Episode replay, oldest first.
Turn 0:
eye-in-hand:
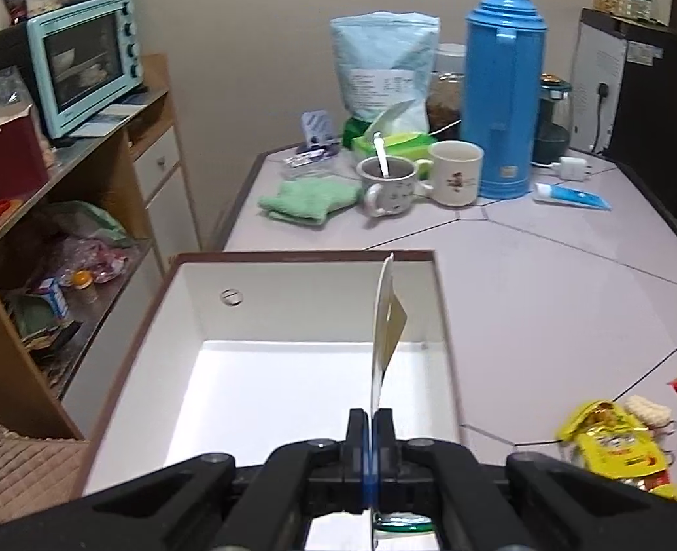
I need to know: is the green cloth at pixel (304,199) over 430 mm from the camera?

Yes.

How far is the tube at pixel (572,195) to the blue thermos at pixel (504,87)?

218 mm.

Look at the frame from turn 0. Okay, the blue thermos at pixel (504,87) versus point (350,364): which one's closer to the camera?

Point (350,364).

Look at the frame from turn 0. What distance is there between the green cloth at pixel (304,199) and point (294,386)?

339 mm.

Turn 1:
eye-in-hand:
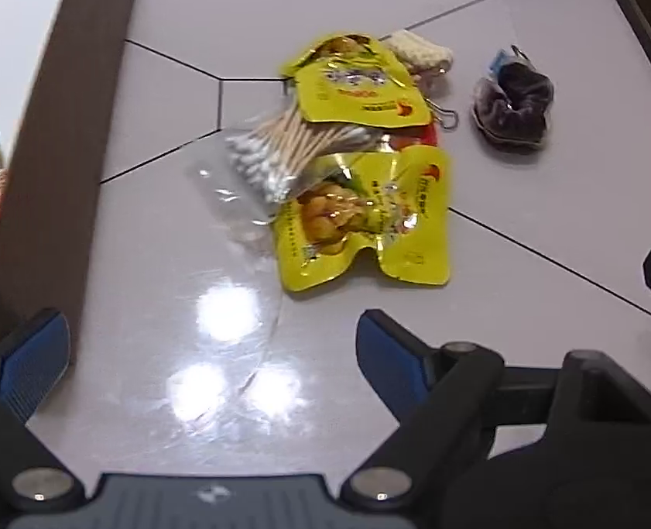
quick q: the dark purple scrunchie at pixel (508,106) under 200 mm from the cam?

No.

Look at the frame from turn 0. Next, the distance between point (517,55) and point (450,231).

280 mm.

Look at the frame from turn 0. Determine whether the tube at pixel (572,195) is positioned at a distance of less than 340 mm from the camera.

No.

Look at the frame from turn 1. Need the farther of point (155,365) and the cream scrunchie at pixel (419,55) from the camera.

The cream scrunchie at pixel (419,55).

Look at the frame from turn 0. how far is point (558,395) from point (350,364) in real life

214 mm.

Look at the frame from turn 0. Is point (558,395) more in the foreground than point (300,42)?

Yes.

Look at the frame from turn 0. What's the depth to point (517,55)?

615 mm.

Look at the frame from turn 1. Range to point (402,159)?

336 mm.

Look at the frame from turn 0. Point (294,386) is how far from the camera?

465 mm.

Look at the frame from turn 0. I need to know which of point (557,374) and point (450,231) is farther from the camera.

Point (450,231).

